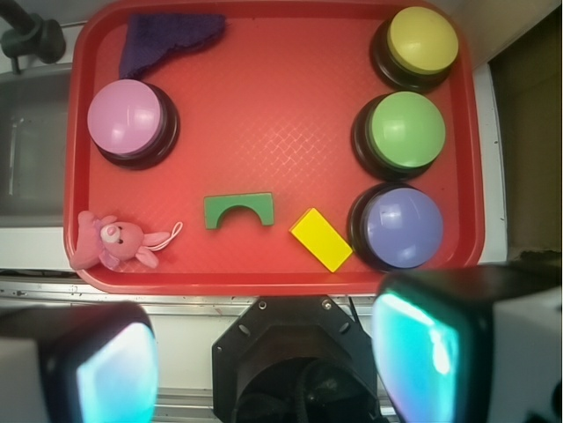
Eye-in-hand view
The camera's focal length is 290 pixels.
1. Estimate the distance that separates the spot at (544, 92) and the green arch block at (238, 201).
approx. 31.0 cm
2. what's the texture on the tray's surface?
fine raised crosshatch pattern
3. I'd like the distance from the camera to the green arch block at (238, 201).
approx. 24.8 cm
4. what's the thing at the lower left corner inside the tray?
pink plush animal with a string loop
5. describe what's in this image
A wrist camera view looking down at a red tray holding four colored dome buttons, a green arch block, a yellow block, a pink plush toy and a dark purple cloth, with the gripper at the bottom edge.
